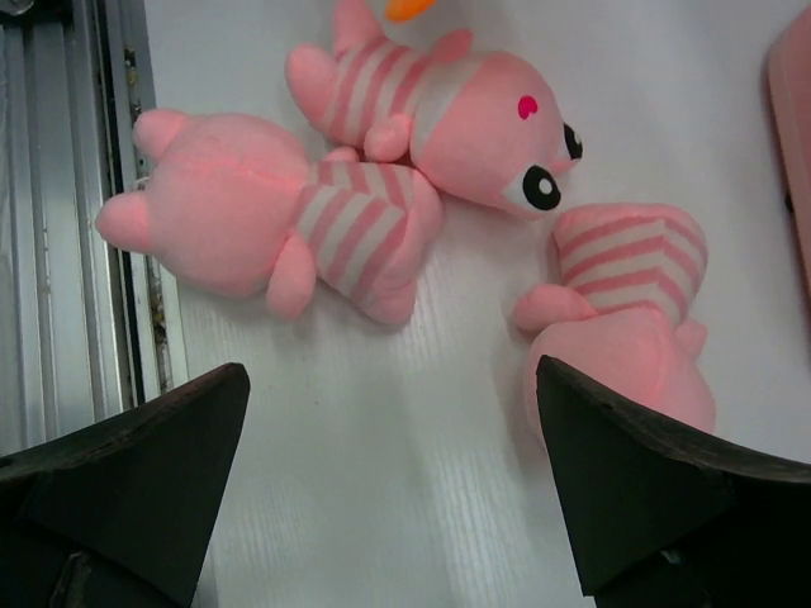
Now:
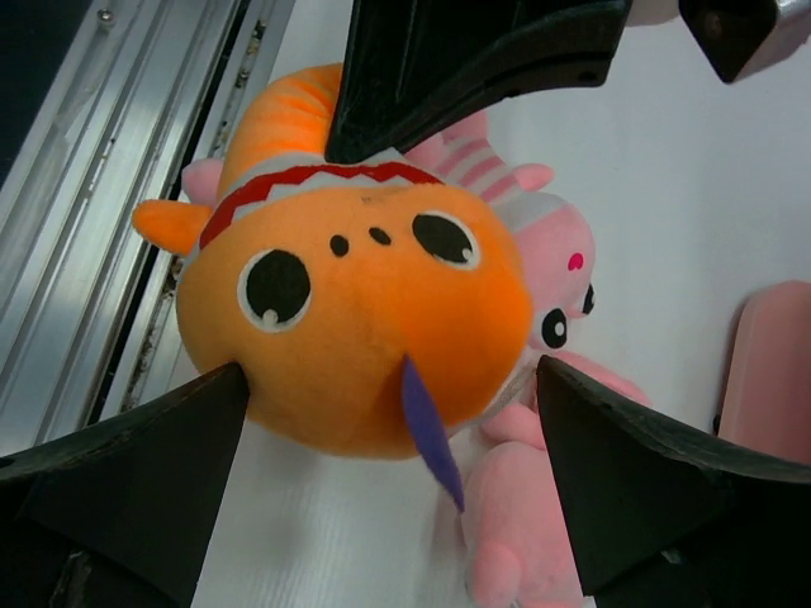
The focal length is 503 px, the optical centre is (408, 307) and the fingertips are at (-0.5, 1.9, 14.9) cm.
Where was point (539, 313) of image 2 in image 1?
[514, 181]
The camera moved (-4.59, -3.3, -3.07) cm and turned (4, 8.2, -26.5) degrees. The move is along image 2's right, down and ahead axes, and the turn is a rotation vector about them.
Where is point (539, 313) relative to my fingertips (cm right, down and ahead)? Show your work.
Same point in image 1: (514, 181)
Lens distortion: small
Without the rotation = (514, 181) rotated by (-4, -8.2, 26.5) degrees = (477, 261)
Parallax in x = 477 - 539 = -62 px
Pixels from centre = 477 - 408 = 69 px
Depth = (focal length * move right - pixels from centre * move ahead) / parallax = (503 * (-4.59) - 69 * (-3.07)) / (-62) = (-2308.77 - (-211.83)) / (-62) = -2096.94 / (-62) = 33.8 cm
Right of the camera = (x - centre x) * depth / focal length = (539 - 408) * 33.8 / 503 = 8.8 cm
Down from the camera = (y - centre y) * depth / focal length = (313 - 307) * 33.8 / 503 = 0.4 cm
From the fingertips = (right, down, depth) - fingertips = (8.8, 0.4, 33.8) - (-0.5, 1.9, 14.9) = (9.3, -1.5, 18.9) cm
If I closed now, would that point be between the fingertips? no
